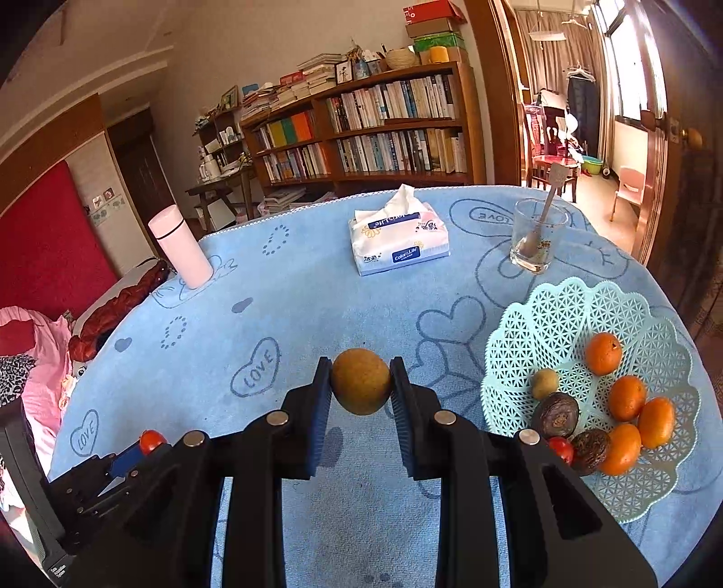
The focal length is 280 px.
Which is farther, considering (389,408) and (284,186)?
(284,186)

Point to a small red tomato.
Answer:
(562, 450)

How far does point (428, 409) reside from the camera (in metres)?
0.083

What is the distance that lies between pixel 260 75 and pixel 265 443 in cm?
235.8

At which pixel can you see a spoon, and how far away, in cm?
[536, 242], 28.1 cm

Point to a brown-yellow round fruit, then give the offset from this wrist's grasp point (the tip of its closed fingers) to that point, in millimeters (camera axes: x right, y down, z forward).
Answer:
(361, 380), offset (0, -3, -23)

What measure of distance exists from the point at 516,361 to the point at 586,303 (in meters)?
0.099

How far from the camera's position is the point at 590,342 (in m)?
0.183

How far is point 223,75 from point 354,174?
182.4cm

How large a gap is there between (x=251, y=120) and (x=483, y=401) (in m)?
2.099

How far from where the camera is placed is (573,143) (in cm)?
202.7

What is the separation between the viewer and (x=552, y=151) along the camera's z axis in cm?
206.5

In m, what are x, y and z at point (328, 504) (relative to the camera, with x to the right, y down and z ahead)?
(-0.023, 0.160, 0.170)

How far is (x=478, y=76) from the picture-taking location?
0.884m

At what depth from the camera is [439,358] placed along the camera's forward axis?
250 mm

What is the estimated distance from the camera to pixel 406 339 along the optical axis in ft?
0.906

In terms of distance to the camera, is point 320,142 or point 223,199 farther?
point 223,199

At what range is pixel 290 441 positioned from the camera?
71 mm

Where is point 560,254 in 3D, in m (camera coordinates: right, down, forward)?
(0.276, -0.057, 0.305)
